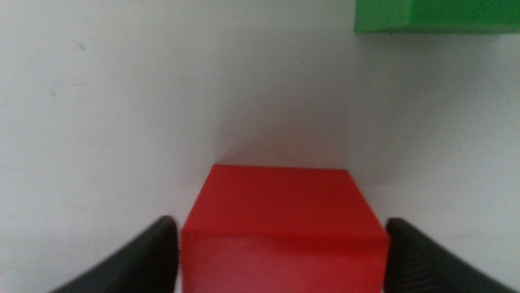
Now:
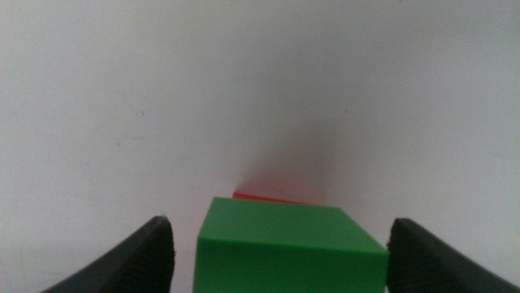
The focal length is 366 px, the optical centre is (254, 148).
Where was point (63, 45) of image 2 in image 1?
out of view
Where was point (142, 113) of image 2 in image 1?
[82, 46]
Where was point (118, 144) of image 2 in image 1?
[52, 93]
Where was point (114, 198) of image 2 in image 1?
[56, 169]
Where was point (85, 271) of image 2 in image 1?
on the gripper
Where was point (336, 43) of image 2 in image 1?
out of view
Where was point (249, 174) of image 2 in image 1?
[243, 134]
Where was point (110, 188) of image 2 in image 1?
[50, 156]
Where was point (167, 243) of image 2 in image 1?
on the gripper
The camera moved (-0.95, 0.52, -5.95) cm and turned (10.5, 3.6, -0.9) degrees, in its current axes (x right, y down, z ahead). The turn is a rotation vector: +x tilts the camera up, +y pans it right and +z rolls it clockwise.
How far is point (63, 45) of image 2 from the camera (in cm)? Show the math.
In image 1: out of view, so can't triangulate
Depth by eye: about 18.2 cm
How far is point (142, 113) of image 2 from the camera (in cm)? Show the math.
In image 1: (82, 46)
Lens distortion: small
Corrected for the turn = (82, 46) rotated by (-10.5, -3.6, 0.9) degrees = (61, 111)
Disparity in x = 61 - 142 = -81 px
Pixels from centre = 61 - 254 = -193 px
Depth = (focal length * move right - pixels from centre * move ahead) / disparity = (366 * (-0.95) - (-193) * (-5.95)) / (-81) = (-347.7 - 1148.35) / (-81) = -1496.05 / (-81) = 18.5 cm
